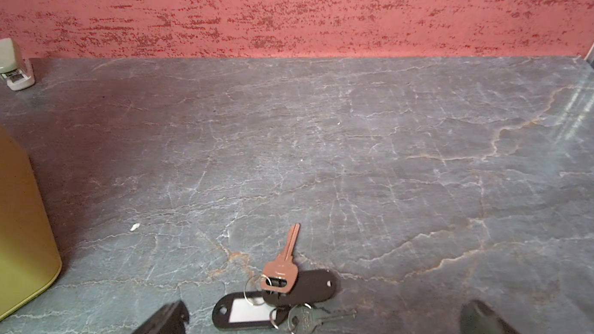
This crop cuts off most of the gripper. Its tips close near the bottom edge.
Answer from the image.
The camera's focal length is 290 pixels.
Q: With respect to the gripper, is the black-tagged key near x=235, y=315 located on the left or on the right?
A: left
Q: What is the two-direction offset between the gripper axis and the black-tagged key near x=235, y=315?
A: left: 5.4 cm, down: 8.0 cm
